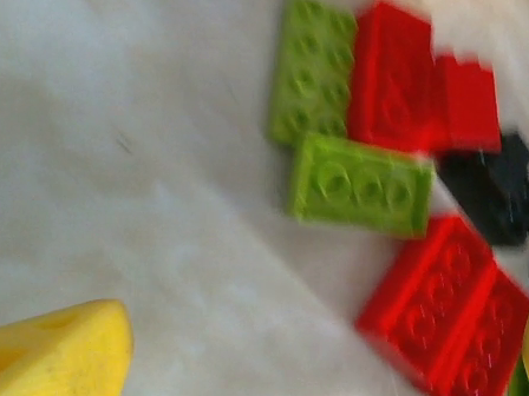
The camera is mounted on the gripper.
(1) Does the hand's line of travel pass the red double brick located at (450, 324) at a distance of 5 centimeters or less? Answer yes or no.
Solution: no
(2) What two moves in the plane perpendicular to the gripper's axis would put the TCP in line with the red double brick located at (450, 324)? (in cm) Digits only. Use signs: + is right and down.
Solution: 5.0, 7.2
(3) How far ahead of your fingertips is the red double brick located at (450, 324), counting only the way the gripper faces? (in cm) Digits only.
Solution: 7.0
